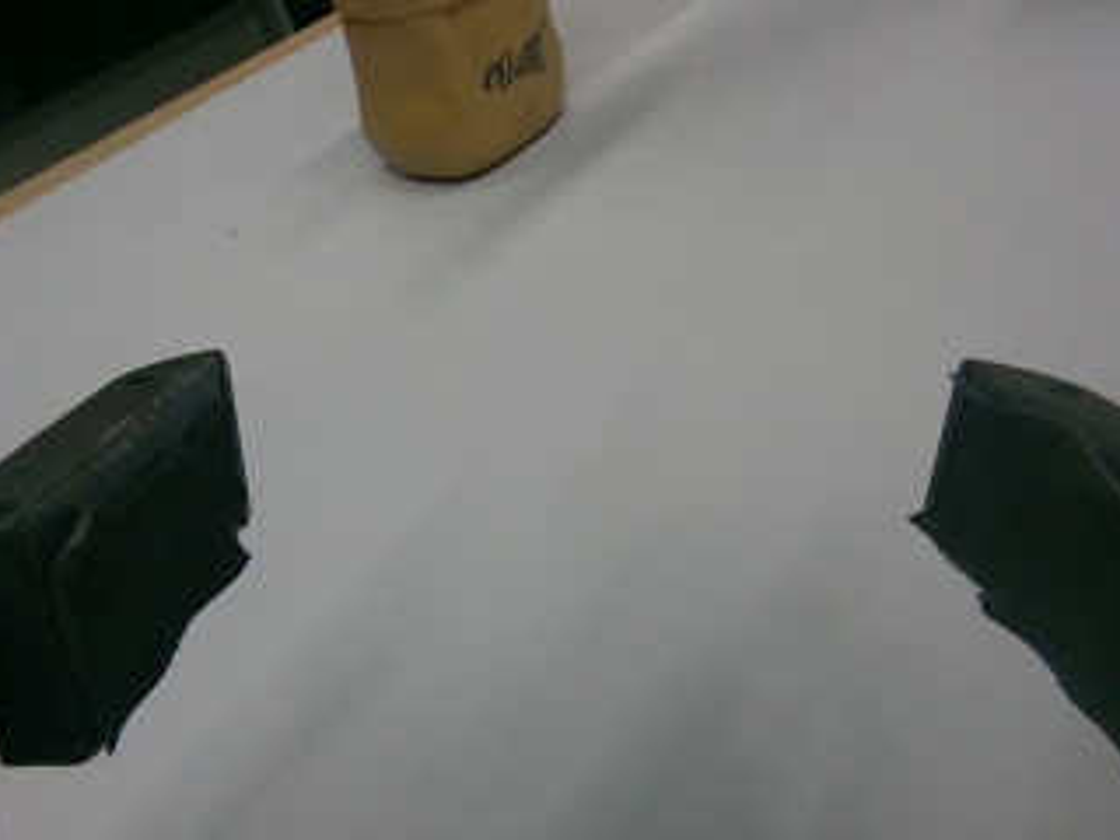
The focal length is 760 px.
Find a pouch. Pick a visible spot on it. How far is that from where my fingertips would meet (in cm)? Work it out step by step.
Where the fingertips would meet: at (600, 463), depth: about 11.2 cm
Pouch: at (456, 82), depth: about 26.4 cm
Forward = object depth - fingertip depth = 26.4 - 11.2 = 15.2 cm
Right of the fingertips: about -3.6 cm
Down from the fingertips: about -12.4 cm
Total distance = sqrt(forward^2 + right^2 + down^2) = sqrt(15.2^2 + (-3.6)^2 + (-12.4)^2) = 19.9 cm
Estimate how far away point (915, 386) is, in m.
0.177
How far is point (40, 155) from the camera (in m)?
1.496
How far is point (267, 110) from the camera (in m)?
0.393
